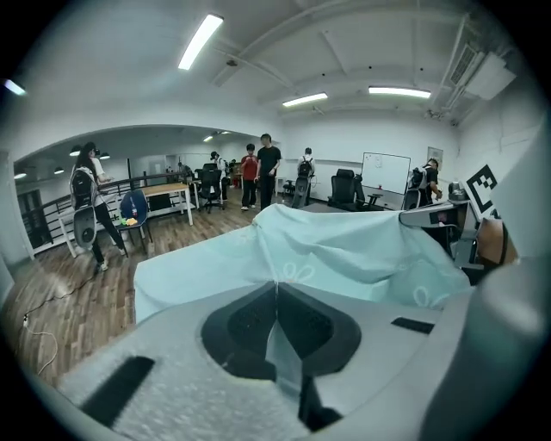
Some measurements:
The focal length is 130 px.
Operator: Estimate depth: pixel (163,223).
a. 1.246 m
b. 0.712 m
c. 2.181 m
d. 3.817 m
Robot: c. 2.181 m
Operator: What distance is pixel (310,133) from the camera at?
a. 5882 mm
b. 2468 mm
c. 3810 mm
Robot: c. 3810 mm
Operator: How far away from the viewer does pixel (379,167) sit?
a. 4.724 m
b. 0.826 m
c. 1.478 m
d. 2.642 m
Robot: d. 2.642 m
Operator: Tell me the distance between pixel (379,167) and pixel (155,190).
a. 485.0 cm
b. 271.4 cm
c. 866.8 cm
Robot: a. 485.0 cm
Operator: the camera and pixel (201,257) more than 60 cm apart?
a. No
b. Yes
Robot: a. No
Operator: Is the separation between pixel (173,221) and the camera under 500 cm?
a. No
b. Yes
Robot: b. Yes
